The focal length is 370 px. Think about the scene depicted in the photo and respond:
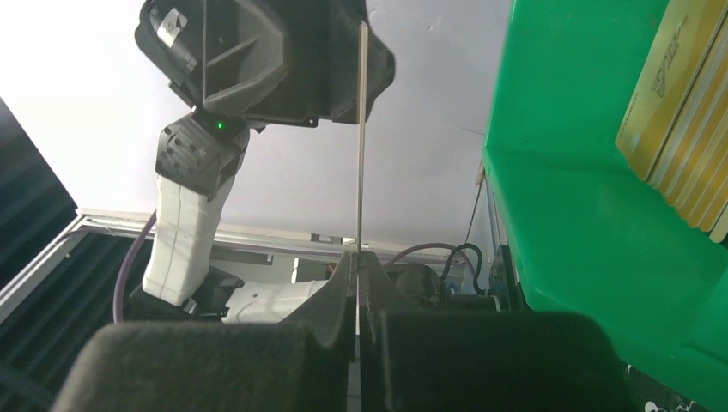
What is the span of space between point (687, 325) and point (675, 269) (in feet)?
0.10

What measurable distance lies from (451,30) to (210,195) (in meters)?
0.39

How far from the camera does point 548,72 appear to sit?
8.10 inches

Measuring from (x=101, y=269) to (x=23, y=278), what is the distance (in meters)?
2.14

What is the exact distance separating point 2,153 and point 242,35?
2560 millimetres

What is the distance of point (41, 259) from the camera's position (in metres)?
0.81

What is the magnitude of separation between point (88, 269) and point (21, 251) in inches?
20.26

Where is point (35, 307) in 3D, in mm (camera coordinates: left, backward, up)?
(1992, -2228, -592)

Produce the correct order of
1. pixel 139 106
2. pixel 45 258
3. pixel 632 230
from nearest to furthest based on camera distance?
pixel 632 230, pixel 139 106, pixel 45 258

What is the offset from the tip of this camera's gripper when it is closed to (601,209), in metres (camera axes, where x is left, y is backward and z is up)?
(-0.113, -0.015, 0.018)

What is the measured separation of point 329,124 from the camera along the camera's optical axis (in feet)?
2.13

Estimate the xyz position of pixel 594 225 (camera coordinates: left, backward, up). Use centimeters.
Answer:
(-9.5, -15.3, -0.6)

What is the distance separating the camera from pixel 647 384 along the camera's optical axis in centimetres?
17.8

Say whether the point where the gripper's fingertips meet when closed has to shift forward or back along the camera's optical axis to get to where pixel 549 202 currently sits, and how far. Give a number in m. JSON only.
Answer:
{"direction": "forward", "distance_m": 0.021}

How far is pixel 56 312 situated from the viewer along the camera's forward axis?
228.6 cm

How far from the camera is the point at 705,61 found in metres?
0.14

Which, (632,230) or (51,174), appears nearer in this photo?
(632,230)

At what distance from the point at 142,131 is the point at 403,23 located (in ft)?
1.78

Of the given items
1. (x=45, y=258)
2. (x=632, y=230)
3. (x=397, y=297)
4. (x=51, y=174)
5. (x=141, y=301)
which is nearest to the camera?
(x=397, y=297)

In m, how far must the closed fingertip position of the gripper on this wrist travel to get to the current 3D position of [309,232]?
0.70

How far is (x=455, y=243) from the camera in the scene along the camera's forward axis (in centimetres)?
80.4

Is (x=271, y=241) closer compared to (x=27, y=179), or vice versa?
(x=271, y=241)

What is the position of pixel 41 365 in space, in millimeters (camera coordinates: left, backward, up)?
(1901, -2168, -914)

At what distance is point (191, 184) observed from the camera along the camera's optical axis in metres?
0.34

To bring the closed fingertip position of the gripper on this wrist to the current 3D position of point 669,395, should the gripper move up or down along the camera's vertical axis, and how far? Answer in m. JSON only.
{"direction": "down", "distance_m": 0.065}

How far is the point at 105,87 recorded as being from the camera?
0.67 metres
